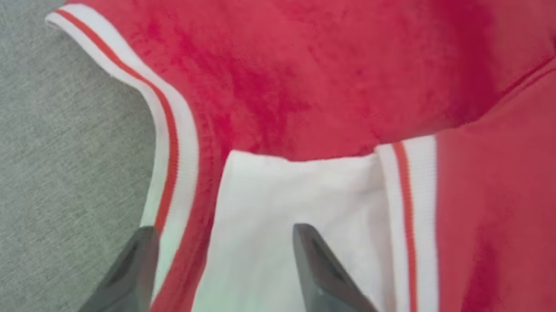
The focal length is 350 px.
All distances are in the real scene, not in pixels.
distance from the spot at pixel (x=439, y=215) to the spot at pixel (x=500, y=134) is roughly 3.6 centimetres
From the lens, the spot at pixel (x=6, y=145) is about 14.5 centimetres away.
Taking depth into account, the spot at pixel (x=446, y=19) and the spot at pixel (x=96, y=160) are 15.3 centimetres apart.
